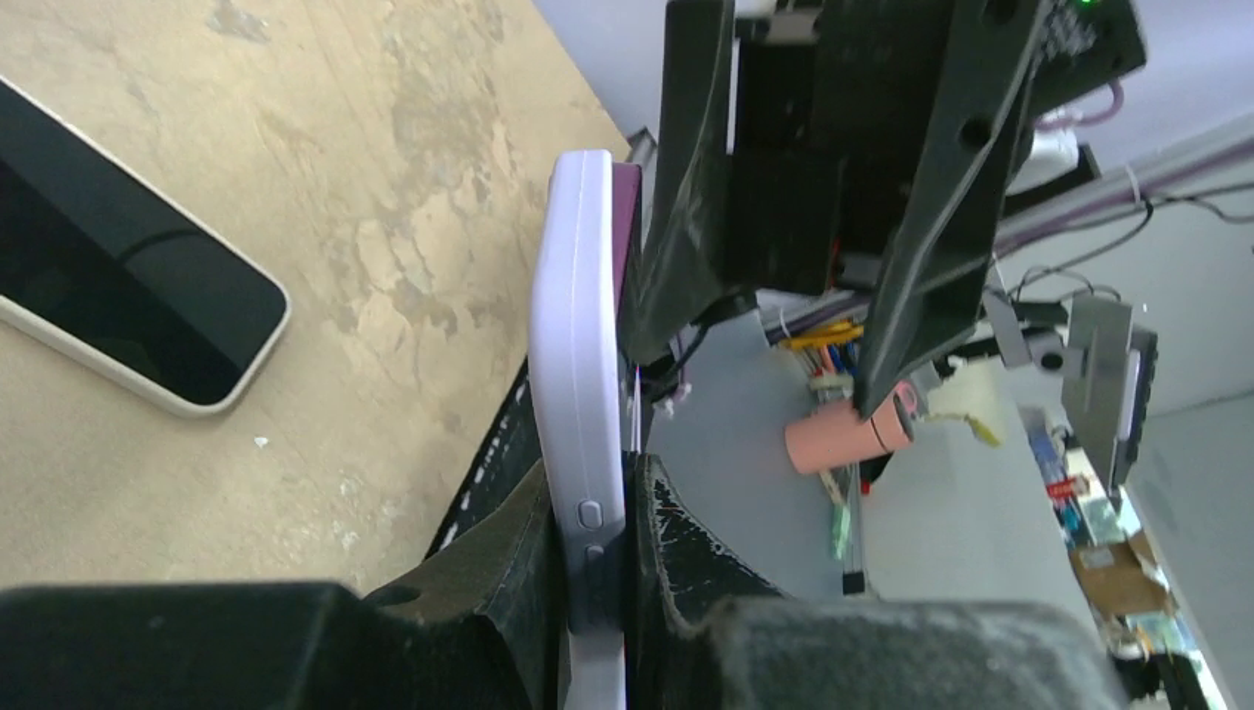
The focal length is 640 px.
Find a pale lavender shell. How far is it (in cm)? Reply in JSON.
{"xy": [578, 296], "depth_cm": 8.9}
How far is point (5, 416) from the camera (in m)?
0.209
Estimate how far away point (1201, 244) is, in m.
2.202
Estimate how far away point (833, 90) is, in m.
0.202
